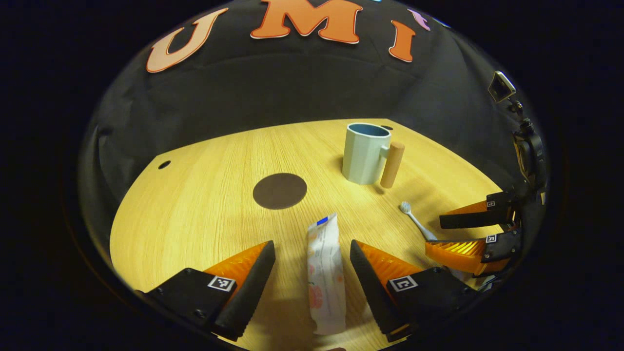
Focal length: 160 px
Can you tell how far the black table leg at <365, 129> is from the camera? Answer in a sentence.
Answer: The camera can't see the black table leg from here.
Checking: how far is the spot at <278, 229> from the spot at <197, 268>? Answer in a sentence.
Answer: The Euclidean distance from the spot at <278, 229> to the spot at <197, 268> measures 142 mm.
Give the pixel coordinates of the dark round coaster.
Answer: <280, 190>
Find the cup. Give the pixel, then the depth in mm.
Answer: <364, 152>, 224 mm
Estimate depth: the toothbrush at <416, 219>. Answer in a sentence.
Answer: Seen from the camera, the toothbrush at <416, 219> lies at a depth of 197 mm.
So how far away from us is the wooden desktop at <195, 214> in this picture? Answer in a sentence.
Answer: The z-distance from the camera to the wooden desktop at <195, 214> is 214 mm.
